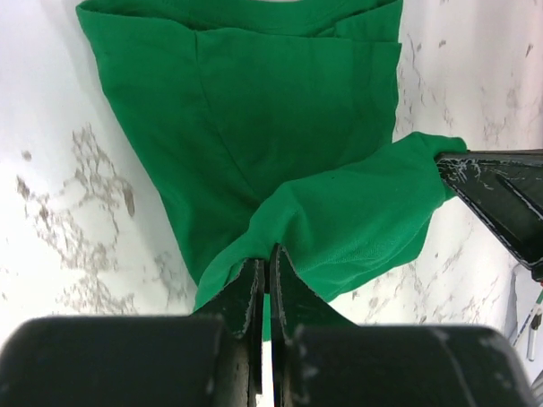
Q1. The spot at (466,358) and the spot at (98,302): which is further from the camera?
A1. Looking at the spot at (466,358) and the spot at (98,302), the one further back is the spot at (98,302).

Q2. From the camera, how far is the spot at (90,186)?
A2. As far as I can tell, the spot at (90,186) is 21.5 centimeters from the camera.

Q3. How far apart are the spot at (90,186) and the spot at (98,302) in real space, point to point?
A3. As the crow flies, the spot at (90,186) to the spot at (98,302) is 8.0 centimeters.

